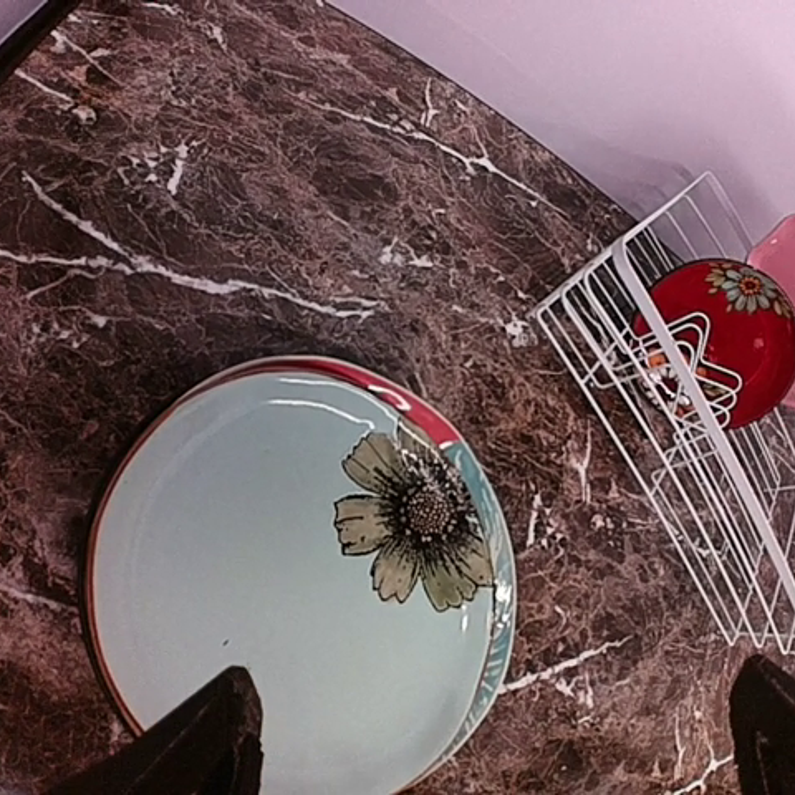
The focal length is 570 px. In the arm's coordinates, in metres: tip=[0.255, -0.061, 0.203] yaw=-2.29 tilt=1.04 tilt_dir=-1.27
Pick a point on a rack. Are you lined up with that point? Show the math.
Rack: at (751, 501)
Where the gripper would land if lowered vertically: (234, 651)
Gap right in the image ≈ 0.313 m
Gap up in the image ≈ 0.092 m
Image right, in the arm's axes = (cos(yaw), sin(yaw)) = (cos(-2.29), sin(-2.29)) = (-0.659, -0.752)
Image up, in the arm's axes = (-sin(yaw), cos(yaw)) = (0.752, -0.659)
Move = gap right × image right + gap up × image up = 0.313 × (-0.659, -0.752) + 0.092 × (0.752, -0.659) = (-0.137, -0.296) m
New position = tip + move = (0.255, -0.061) + (-0.137, -0.296) = (0.118, -0.357) m
Distance to move = √((-0.137)² + (-0.296)²) = 0.326 m
Lined up (within 0.02 m)? 0.326 ≥ 0.02, so no
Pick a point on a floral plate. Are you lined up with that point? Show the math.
Floral plate: at (302, 529)
Where the gripper would land if lowered vertically: (234, 651)
Gap right in the image ≈ 0.029 m
Gap up in the image ≈ 0.057 m
Image right, in the arm's axes = (cos(yaw), sin(yaw)) = (cos(-2.29), sin(-2.29)) = (-0.659, -0.752)
Image up, in the arm's axes = (-sin(yaw), cos(yaw)) = (0.752, -0.659)
Move = gap right × image right + gap up × image up = 0.029 × (-0.659, -0.752) + 0.057 × (0.752, -0.659) = (0.024, -0.059) m
New position = tip + move = (0.255, -0.061) + (0.024, -0.059) = (0.279, -0.120) m
Distance to move = √(0.024² + (-0.059)²) = 0.064 m
Lined up (within 0.02 m)? 0.064 ≥ 0.02, so no
